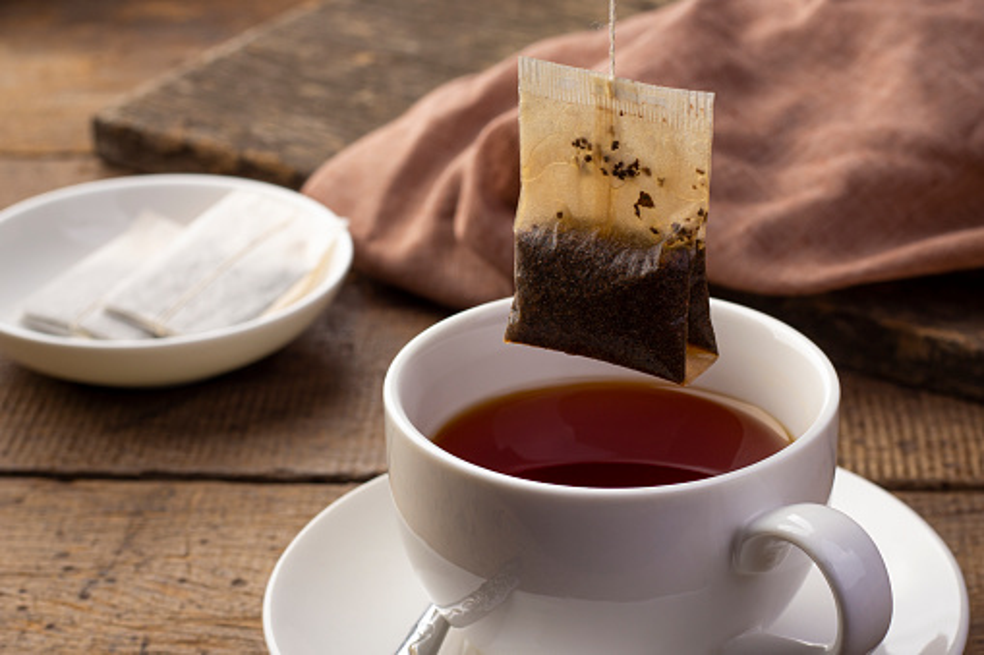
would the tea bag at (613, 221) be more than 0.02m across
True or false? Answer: True.
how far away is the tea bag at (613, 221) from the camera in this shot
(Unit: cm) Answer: It's roughly 38.6cm from the lens.
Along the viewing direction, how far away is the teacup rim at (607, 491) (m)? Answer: 0.365m from the camera.
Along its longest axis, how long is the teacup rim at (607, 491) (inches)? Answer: Best guess, 3.7in.
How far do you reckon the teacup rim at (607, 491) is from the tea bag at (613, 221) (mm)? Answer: Best guess: 57mm.
